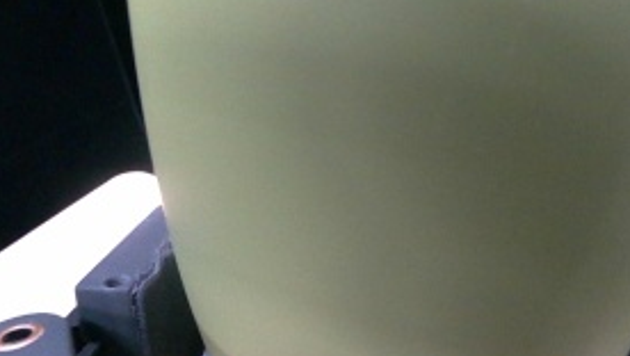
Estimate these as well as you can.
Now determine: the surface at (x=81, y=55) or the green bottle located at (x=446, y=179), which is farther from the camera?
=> the surface at (x=81, y=55)
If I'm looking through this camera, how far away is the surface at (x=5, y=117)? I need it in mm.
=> about 1126mm
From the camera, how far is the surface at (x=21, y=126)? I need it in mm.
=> about 1163mm
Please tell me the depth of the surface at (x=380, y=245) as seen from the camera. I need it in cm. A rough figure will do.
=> about 5cm
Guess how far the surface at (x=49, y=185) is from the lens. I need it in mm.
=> about 1255mm
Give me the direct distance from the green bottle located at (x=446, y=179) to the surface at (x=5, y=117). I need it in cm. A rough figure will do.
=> about 128cm
